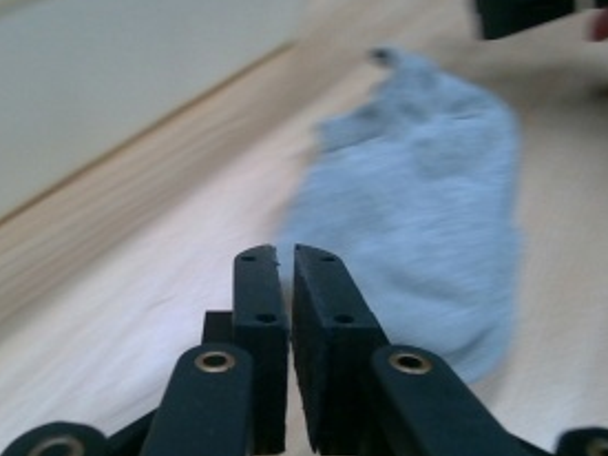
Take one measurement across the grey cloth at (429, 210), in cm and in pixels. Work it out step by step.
True span ≈ 8.5 cm
Edge pixels: (321, 153), (516, 257)
Apparent span = √((516 − 321)² + (257 − 153)²) = 221 px
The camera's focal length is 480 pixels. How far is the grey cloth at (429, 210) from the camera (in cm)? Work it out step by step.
Depth = focal length × true span ÷ apparent span = 480 × 8.5 ÷ 221 = 18.5 cm
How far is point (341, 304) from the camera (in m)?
0.08
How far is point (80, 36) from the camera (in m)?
0.16
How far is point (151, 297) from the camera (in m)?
0.16
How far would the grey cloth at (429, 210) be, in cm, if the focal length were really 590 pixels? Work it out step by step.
Depth = focal length × true span ÷ apparent span = 590 × 8.5 ÷ 221 = 22.7 cm
